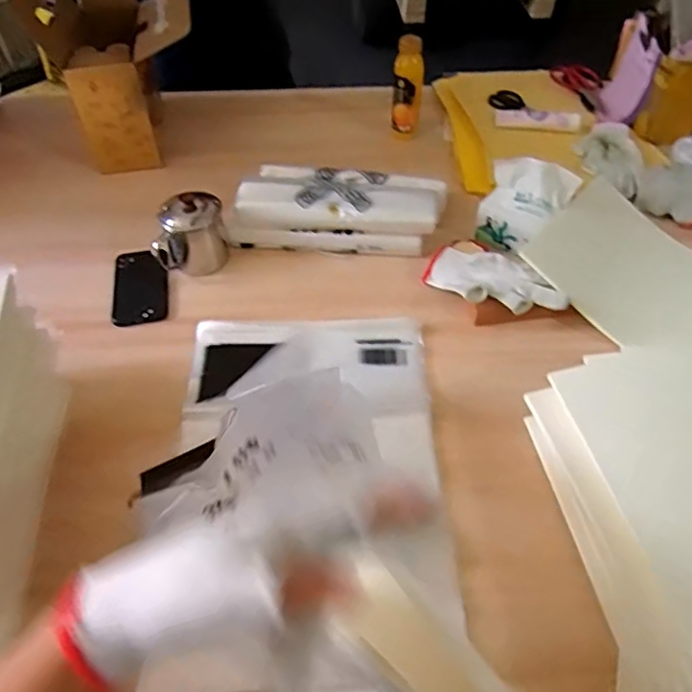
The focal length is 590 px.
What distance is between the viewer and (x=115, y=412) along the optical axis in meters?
0.702

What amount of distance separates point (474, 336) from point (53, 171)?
747 mm

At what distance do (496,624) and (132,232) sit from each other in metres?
0.828

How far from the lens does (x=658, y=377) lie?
2.114 ft

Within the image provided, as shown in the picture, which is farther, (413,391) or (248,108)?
(248,108)

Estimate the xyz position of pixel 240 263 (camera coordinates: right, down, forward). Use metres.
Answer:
(-0.158, -0.124, 0.882)

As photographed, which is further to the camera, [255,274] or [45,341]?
[255,274]

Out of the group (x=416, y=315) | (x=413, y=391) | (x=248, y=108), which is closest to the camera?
(x=413, y=391)

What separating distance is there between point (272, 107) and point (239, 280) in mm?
431

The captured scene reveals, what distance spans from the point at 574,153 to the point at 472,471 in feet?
2.157

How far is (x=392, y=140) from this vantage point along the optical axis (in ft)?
3.639

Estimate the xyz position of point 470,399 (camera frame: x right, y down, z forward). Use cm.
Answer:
(15.1, 6.5, 72.0)

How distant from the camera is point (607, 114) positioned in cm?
112.4

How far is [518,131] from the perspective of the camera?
1044 mm

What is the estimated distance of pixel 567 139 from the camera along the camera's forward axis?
103.9 cm

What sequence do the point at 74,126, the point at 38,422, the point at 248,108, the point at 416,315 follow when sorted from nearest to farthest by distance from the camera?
1. the point at 38,422
2. the point at 416,315
3. the point at 74,126
4. the point at 248,108

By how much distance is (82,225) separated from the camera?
100.2 centimetres

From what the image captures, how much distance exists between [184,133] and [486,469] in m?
0.795

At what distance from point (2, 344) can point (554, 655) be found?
58.2 centimetres

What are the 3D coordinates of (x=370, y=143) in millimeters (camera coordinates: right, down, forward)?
(46, -381, 1107)

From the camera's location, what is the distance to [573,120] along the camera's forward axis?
3.353 ft

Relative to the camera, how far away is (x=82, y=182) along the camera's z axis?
100.1cm

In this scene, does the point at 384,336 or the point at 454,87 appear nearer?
the point at 384,336
